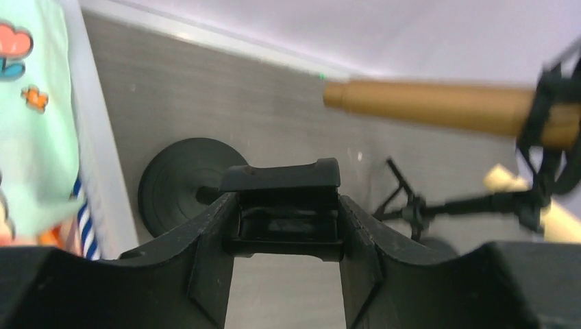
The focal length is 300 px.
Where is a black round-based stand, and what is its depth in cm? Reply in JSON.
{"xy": [182, 175], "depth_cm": 27.8}
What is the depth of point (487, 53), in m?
0.415
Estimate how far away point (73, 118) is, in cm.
20.1
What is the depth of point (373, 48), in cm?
40.7
